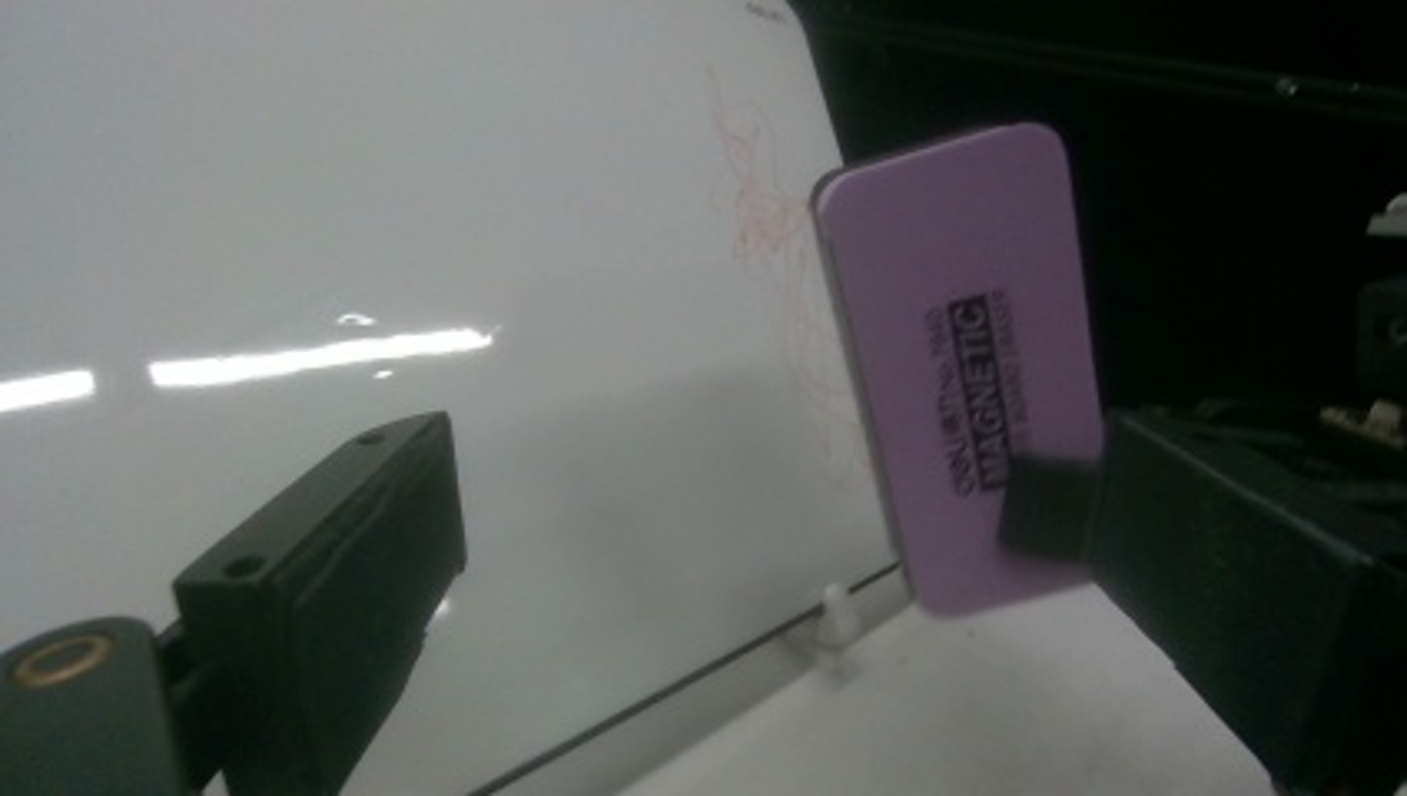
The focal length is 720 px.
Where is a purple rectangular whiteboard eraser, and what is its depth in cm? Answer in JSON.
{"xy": [944, 220], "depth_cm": 15.3}
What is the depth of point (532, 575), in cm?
20.3
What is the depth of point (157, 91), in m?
0.17
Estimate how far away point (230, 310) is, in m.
0.17
